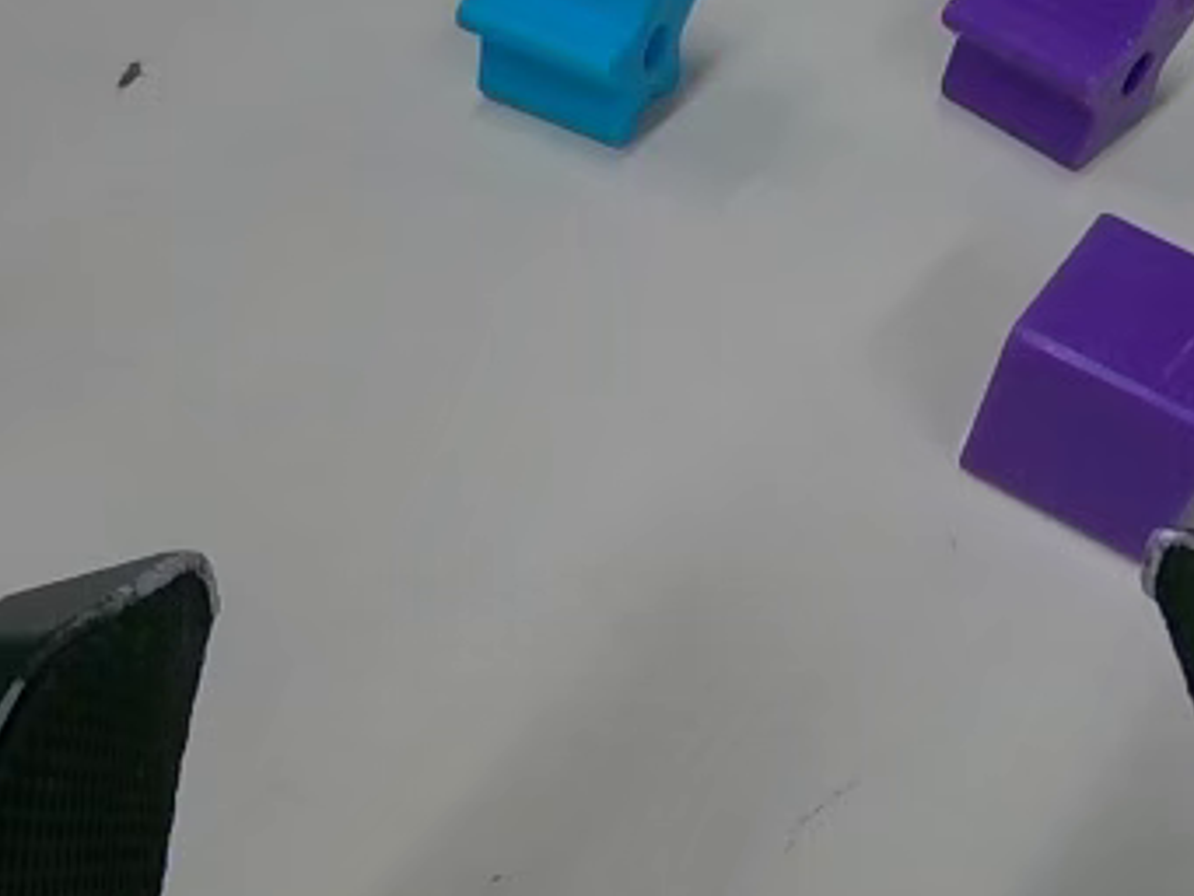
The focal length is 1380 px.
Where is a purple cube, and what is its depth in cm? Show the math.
Pixel: (1132, 372)
Edges: (1056, 517), (1193, 257)
Span in pixels = √((1193 − 1056)² + (517 − 257)²) = 294 px
Real span ≈ 3.8 cm
Distance = focal length × real span / span in pixels = 1380 × 3.8 / 294 = 17.8 cm
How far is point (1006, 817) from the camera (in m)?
0.160
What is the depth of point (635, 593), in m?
0.181
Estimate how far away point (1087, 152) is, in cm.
23.3
